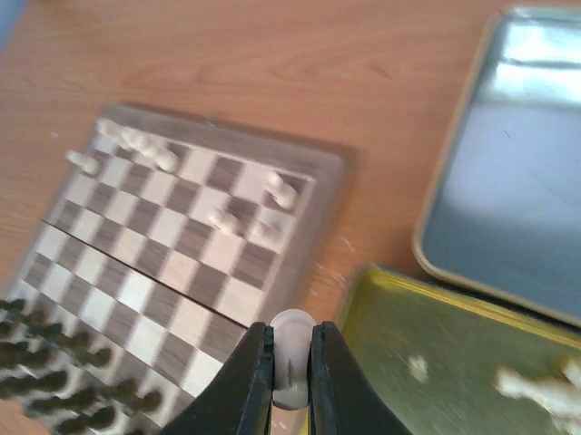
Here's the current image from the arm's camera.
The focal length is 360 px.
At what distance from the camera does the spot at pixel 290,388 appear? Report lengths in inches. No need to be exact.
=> 3 inches.
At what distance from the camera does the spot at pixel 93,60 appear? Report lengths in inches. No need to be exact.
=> 18 inches.
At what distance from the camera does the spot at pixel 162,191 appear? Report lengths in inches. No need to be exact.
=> 13 inches.
